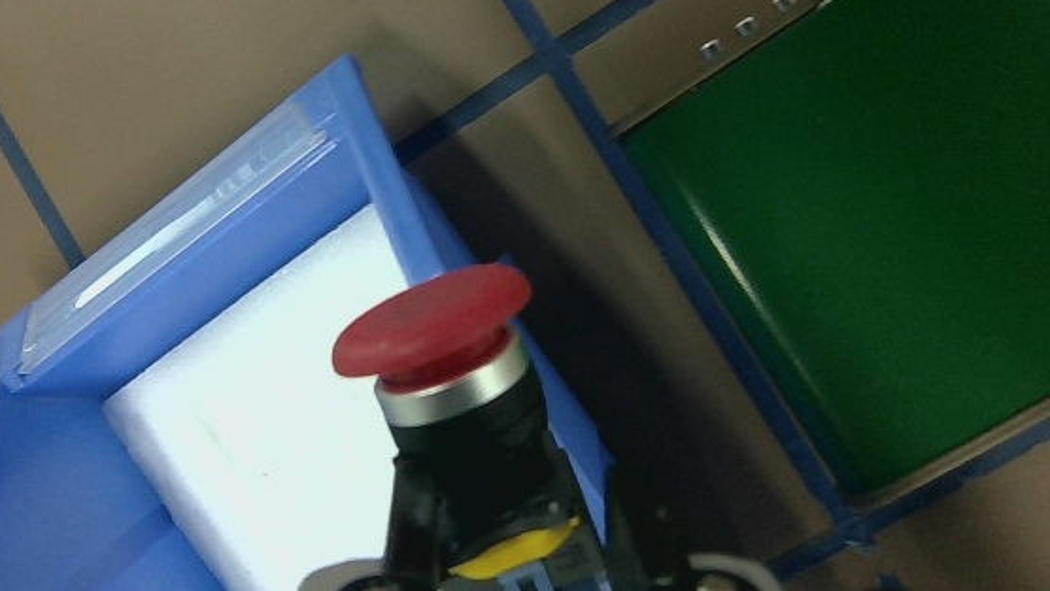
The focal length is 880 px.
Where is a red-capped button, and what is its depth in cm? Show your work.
Location: (442, 327)
Edges: (336, 371), (529, 294)
Span in the image = √((529 − 336)² + (371 − 294)²) = 208 px
Actual span ≈ 3.8 cm
Depth = focal length × actual span ÷ span in the image = 880 × 3.8 ÷ 208 = 16.1 cm
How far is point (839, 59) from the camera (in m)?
0.293
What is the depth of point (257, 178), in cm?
33.8
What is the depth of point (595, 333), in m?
0.380
